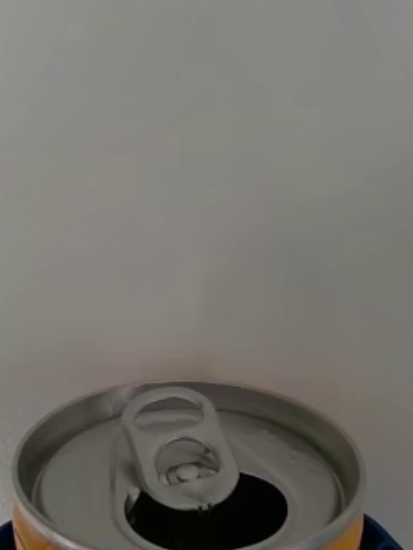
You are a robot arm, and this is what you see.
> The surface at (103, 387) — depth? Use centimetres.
Close to 13.5 centimetres.
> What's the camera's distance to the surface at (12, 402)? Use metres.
It's 0.139 metres away.
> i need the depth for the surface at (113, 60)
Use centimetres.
Roughly 12.2 centimetres from the viewpoint.
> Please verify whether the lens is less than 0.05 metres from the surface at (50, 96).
no
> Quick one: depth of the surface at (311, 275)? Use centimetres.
I'd say 12.4 centimetres.
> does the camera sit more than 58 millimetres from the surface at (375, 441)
yes
